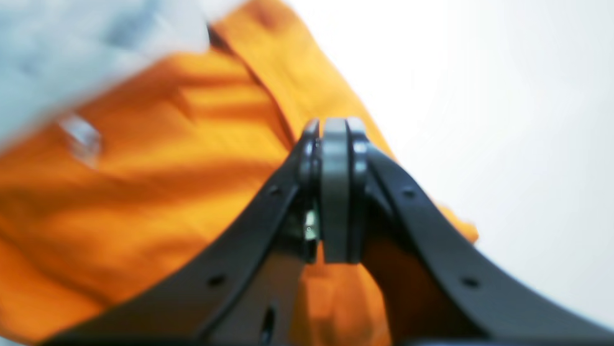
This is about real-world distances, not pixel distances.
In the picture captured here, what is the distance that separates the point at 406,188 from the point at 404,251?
0.019m

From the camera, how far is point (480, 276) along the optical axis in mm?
57

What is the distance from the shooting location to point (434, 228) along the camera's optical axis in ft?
0.232

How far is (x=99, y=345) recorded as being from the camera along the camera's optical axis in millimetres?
40

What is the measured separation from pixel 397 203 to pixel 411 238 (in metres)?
0.013

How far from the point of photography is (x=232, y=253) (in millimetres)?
68

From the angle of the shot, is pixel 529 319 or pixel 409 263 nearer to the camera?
pixel 529 319

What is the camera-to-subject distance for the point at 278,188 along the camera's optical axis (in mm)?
89

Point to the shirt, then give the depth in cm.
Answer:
(126, 179), 17.2 cm

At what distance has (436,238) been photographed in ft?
0.221

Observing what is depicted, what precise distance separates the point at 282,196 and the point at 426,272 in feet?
0.128

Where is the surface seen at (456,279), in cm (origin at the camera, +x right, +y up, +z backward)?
(2.5, -1.8, -5.7)

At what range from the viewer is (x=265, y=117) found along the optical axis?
7.52 inches

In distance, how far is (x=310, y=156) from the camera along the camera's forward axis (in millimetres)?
98

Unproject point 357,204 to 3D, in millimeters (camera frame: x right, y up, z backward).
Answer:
(14, -9, -94)

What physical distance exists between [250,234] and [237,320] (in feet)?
0.062
